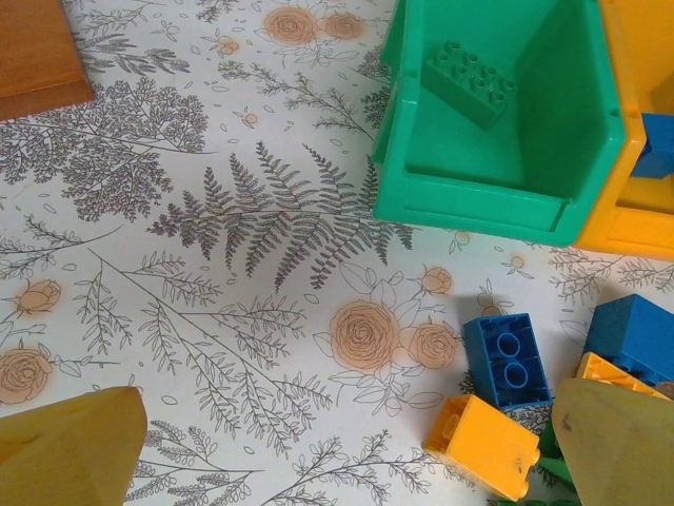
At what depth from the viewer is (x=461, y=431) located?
19.1 cm

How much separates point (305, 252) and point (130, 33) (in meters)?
0.205

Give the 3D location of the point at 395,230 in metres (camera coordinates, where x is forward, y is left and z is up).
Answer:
(0.260, -0.035, 0.015)

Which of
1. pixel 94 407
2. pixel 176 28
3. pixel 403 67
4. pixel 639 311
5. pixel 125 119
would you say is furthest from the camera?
pixel 176 28

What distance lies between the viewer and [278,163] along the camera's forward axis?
0.872ft

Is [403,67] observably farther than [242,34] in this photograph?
No

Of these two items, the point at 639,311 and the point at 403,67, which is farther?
the point at 639,311

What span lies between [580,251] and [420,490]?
0.185 meters

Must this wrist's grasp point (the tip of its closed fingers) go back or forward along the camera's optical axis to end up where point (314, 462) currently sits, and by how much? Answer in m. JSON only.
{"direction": "forward", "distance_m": 0.112}

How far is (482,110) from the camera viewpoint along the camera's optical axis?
28.9cm

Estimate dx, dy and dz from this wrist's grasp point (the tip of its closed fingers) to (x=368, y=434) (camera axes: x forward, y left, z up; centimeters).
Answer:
(12.1, -1.3, -6.1)

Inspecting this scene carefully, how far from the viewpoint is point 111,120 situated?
0.260 metres

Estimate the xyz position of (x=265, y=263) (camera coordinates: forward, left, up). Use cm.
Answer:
(24.1, 4.4, -0.5)

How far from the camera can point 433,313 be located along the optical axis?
0.802 ft

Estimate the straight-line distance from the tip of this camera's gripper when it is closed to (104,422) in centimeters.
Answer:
5.1

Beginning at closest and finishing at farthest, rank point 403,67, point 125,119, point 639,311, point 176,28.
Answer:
point 403,67 → point 639,311 → point 125,119 → point 176,28

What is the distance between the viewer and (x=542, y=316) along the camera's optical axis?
25.4 centimetres

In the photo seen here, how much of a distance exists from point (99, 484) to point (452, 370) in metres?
0.191

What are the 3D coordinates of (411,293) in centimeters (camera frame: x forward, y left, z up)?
(24.7, -4.2, -2.4)

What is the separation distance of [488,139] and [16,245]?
0.304 meters

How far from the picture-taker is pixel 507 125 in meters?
0.303

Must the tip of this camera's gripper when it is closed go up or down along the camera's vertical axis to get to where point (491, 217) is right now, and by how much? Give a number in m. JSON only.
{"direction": "up", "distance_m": 0.055}

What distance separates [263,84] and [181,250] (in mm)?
133

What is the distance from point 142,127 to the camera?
26.1 cm

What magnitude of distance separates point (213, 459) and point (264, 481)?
0.028 m

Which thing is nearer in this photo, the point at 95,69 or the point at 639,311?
the point at 639,311

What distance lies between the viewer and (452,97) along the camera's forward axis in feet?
0.973
